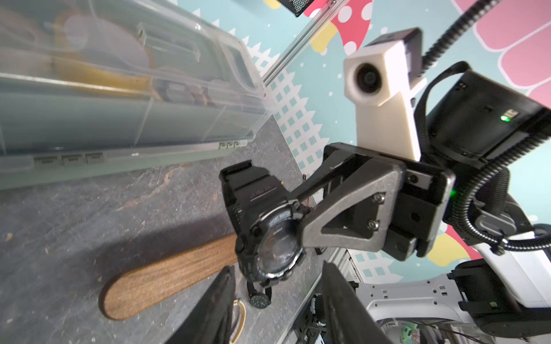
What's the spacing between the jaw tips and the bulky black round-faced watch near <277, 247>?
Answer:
2.2 cm
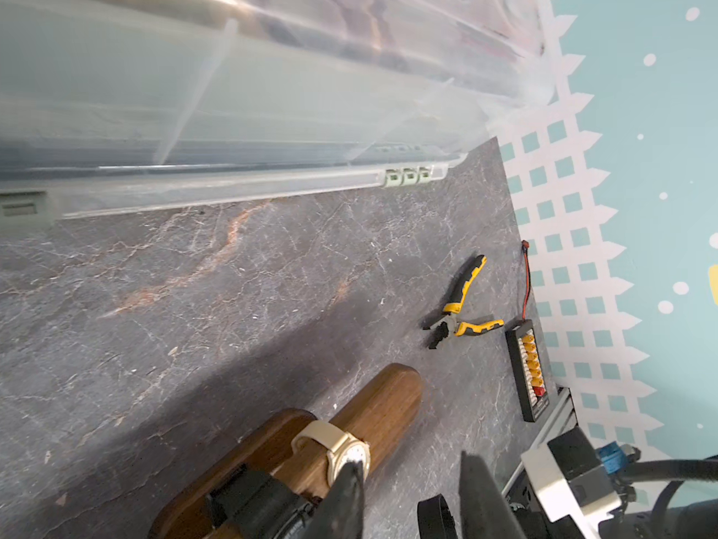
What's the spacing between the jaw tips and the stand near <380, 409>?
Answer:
18.4 cm
